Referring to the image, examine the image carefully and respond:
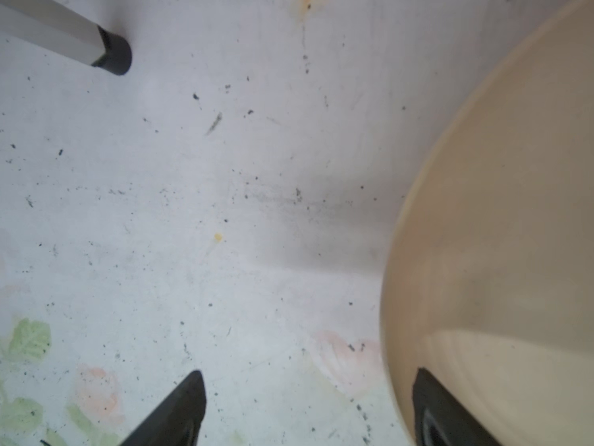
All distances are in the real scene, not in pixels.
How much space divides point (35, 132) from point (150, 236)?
8.5 centimetres

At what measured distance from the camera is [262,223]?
0.419 feet

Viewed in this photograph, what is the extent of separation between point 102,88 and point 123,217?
6.1 centimetres

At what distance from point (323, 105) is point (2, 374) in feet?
0.97

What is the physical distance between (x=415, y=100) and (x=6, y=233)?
9.75 inches

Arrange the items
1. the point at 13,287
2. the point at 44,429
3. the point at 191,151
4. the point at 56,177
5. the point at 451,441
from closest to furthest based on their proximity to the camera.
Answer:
the point at 451,441
the point at 191,151
the point at 56,177
the point at 13,287
the point at 44,429

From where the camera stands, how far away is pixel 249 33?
0.376 feet

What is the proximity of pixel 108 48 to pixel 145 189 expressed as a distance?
59 millimetres

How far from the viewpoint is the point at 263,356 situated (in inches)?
5.53

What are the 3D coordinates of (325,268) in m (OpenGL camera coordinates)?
(0.014, -0.020, -0.122)

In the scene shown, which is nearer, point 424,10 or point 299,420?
point 424,10

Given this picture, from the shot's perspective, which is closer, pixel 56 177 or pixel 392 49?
pixel 392 49

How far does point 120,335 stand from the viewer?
0.548 ft

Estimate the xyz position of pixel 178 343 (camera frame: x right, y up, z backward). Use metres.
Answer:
(-0.068, -0.065, -0.155)

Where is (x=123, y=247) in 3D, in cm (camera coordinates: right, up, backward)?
(-9.7, -1.3, -15.4)

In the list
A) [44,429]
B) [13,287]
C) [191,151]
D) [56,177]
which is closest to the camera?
[191,151]

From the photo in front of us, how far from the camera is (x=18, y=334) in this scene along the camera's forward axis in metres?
0.20

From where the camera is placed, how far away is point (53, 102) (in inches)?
5.89

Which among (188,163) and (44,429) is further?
(44,429)

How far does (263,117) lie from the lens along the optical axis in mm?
119

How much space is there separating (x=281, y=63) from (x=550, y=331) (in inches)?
5.83

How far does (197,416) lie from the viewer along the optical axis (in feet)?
0.27

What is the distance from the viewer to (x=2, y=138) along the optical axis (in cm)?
16.5
